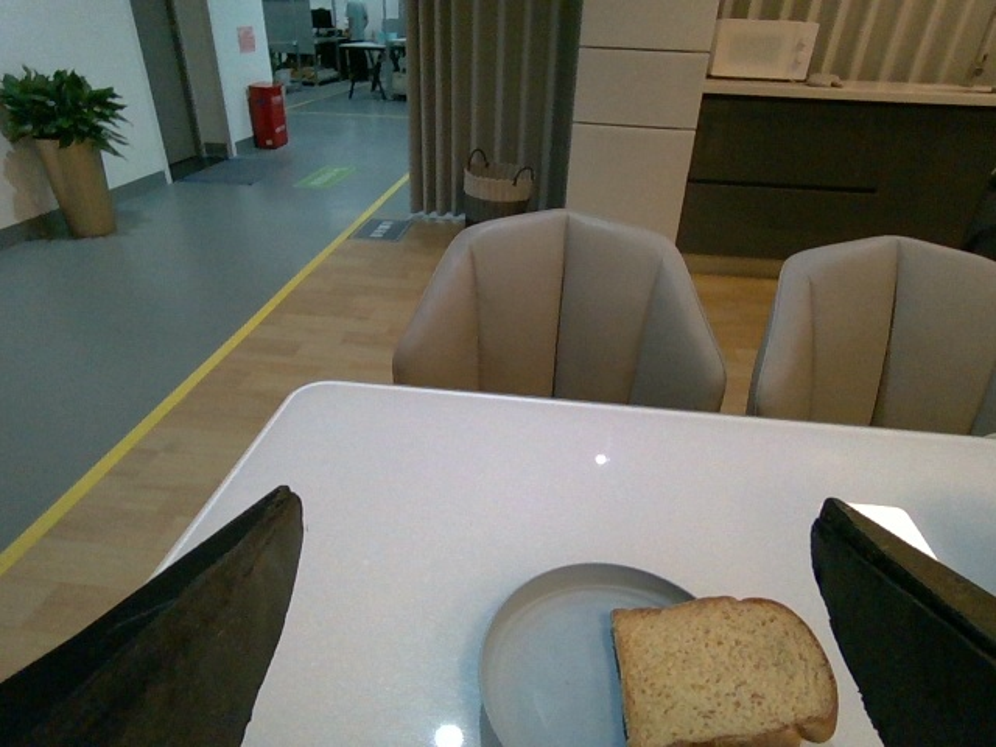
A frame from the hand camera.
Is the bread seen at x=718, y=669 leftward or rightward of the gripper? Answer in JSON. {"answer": "right"}
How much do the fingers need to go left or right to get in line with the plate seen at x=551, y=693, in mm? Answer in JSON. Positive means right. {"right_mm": 30}
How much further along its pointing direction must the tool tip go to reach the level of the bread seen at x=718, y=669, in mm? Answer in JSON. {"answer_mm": 187}
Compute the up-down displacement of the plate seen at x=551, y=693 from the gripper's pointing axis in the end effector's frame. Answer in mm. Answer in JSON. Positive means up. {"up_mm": -345}
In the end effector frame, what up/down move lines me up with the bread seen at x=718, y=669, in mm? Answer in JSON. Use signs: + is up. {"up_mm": -308}
